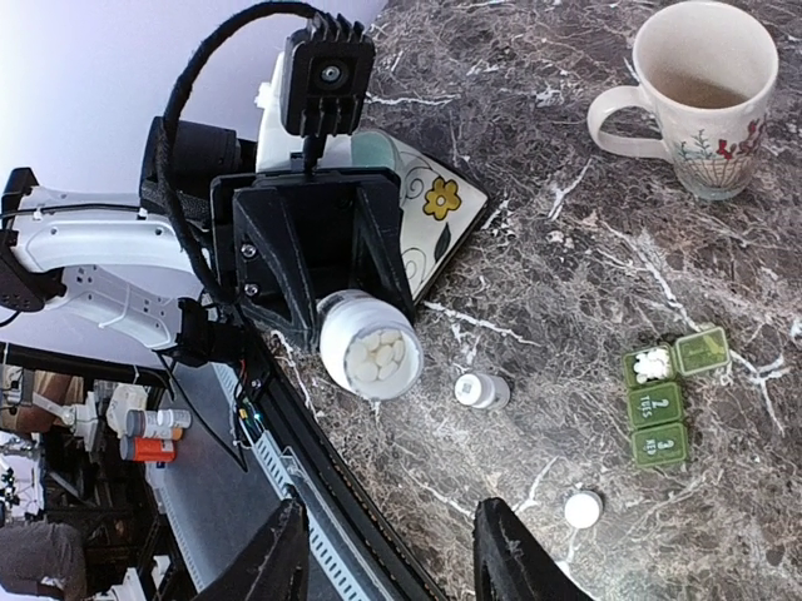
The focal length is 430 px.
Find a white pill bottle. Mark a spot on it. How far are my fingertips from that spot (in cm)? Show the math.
Where the fingertips would meet: at (390, 518), depth ≈ 9.4 cm
White pill bottle: at (371, 351), depth ≈ 13.1 cm
Forward = object depth - fingertip depth = 13.1 - 9.4 = 3.7 cm
Right of the fingertips ≈ -0.6 cm
Down from the fingertips ≈ -3.7 cm
Straight-line distance = √(forward² + right² + down²) = √(3.7² + (-0.6)² + (-3.7)²) = 5.3 cm
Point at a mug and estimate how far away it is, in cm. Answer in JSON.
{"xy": [706, 59], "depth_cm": 20.3}
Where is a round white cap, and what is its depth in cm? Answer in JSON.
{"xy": [583, 507], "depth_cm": 29.3}
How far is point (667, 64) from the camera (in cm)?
21.1
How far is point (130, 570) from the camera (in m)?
0.784
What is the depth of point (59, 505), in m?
2.413
